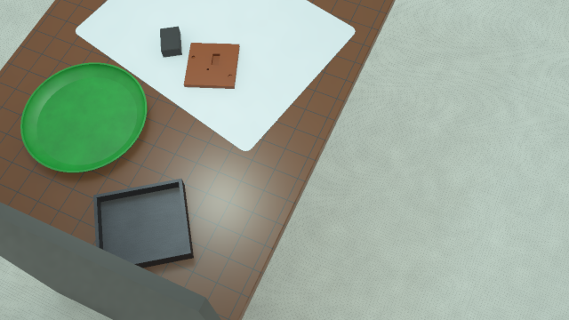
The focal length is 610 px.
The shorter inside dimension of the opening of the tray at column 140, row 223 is 14.1 cm.
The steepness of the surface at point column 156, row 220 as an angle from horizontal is 0 deg.
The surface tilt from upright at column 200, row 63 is 90 deg.
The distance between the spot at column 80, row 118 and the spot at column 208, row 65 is 29.1 cm.
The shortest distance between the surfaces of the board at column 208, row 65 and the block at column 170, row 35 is 1.7 cm.
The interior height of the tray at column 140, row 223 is 2.4 cm.
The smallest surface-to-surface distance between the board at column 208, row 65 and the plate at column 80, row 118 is 8.4 cm.
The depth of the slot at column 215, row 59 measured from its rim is 0.8 cm.
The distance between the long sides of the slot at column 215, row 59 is 1.6 cm.
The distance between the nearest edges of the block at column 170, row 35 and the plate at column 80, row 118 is 8.3 cm.
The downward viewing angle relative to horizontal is 64 deg.
